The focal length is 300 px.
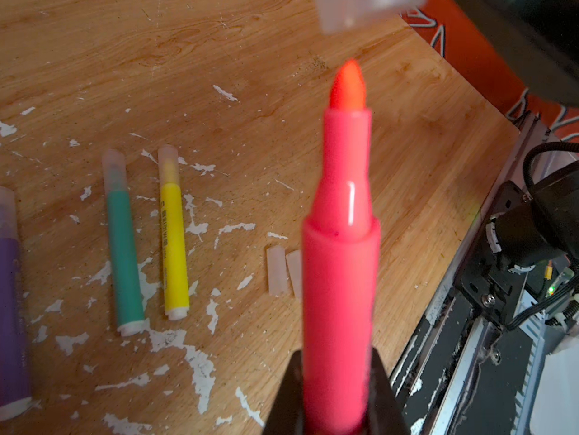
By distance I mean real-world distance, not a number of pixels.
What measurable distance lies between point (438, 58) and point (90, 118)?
498 millimetres

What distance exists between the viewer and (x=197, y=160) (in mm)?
291

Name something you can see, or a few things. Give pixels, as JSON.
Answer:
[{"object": "pink pen", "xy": [340, 260]}]

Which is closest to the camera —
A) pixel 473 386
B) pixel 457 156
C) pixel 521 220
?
pixel 473 386

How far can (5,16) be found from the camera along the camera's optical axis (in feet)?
0.97

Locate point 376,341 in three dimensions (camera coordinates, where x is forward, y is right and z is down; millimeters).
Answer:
(267, 77, 100)

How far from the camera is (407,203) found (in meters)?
0.34

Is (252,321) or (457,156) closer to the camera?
(252,321)

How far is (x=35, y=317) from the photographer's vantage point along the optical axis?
22.2 centimetres

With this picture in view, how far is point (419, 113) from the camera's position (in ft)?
1.32

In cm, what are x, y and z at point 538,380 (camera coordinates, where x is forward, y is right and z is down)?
(29.2, 25.3, 15.5)

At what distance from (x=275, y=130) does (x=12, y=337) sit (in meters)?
0.24

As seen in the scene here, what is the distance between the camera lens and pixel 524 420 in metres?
0.27

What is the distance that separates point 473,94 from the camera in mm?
461

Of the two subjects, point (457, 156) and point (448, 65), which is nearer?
point (457, 156)

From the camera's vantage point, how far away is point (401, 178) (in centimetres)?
34.8

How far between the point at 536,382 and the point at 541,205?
0.550 ft

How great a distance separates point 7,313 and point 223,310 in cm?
12.4
